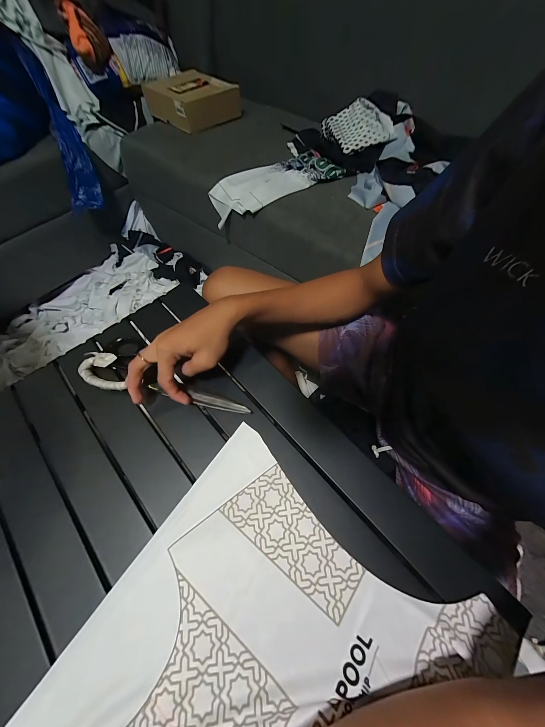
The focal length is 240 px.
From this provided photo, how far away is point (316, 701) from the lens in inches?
7.99

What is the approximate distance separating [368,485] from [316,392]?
473 millimetres

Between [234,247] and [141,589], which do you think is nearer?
[141,589]

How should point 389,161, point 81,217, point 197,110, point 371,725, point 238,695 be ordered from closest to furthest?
1. point 371,725
2. point 238,695
3. point 389,161
4. point 197,110
5. point 81,217

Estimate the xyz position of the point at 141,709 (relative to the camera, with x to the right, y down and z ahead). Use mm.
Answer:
(-110, 290, 203)

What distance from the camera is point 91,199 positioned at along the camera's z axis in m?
0.796

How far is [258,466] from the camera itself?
0.290 meters

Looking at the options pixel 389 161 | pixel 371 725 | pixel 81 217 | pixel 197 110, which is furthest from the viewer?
pixel 81 217

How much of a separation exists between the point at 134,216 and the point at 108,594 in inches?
45.58

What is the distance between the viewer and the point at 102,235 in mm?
945

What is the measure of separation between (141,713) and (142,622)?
5.7cm

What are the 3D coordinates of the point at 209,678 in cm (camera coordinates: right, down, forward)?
(-5.5, 27.6, 21.1)

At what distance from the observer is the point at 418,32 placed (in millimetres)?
665

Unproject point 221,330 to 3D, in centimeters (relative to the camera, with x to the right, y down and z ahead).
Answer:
(-5.8, -3.8, 27.4)

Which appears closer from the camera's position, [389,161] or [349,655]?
[349,655]

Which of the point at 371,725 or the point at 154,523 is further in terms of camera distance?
the point at 154,523

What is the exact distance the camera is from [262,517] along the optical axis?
266mm

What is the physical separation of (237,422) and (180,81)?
112.5cm

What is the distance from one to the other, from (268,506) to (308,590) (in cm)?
8.2

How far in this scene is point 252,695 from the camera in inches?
8.06

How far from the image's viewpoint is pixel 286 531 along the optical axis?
0.260 meters

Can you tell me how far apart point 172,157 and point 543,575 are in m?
1.505

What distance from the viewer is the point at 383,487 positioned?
285 millimetres
